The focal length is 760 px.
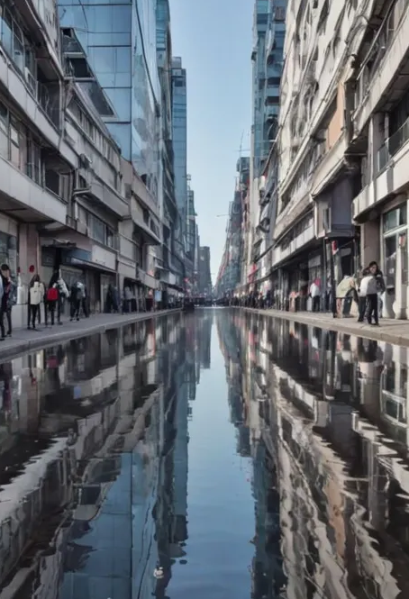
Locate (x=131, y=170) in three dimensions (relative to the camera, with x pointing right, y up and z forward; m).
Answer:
(-6.65, 11.61, 69.11)

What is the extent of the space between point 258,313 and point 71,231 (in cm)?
2728

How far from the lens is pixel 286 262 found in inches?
2930

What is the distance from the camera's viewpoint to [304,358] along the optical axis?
15683 mm

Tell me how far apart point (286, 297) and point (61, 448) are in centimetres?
7211

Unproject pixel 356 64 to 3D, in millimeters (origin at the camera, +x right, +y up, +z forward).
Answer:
(6675, 10343, 34273)

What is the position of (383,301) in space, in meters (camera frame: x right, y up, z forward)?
(7.58, -0.09, 32.57)

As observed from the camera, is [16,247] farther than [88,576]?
Yes

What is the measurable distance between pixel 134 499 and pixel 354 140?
32.3m

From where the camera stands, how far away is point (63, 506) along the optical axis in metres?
4.33

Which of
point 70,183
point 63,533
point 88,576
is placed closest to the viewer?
point 88,576

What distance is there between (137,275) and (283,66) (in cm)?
2533

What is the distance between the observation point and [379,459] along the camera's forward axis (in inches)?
222

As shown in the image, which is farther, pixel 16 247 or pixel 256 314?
pixel 256 314

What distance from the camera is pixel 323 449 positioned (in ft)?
19.9

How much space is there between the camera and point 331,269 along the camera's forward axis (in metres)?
45.5

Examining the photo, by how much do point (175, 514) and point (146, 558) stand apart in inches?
31.6

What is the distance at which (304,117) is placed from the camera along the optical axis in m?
56.0

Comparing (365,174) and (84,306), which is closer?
(365,174)

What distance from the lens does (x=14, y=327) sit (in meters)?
29.9

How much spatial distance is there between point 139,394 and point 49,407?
151 cm

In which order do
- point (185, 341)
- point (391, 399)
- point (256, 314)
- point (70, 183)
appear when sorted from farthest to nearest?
point (256, 314)
point (70, 183)
point (185, 341)
point (391, 399)

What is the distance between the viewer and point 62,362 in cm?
1559
